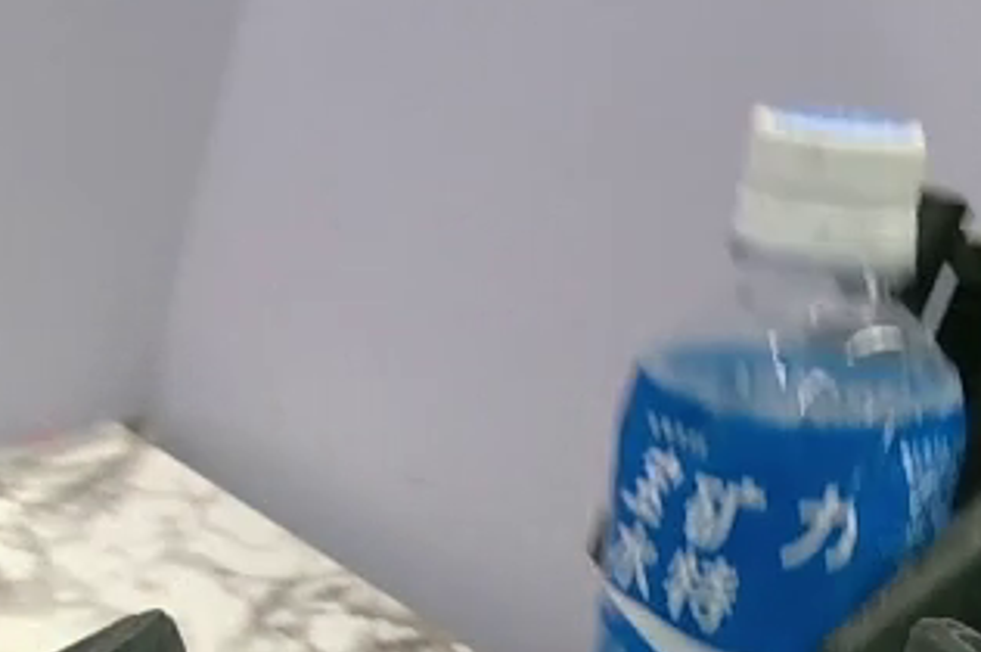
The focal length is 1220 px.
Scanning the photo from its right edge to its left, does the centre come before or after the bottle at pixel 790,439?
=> After
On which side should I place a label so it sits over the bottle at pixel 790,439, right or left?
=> Right
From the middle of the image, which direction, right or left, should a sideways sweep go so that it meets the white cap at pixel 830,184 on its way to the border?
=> Right
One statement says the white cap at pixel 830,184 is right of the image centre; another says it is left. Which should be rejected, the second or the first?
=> The second
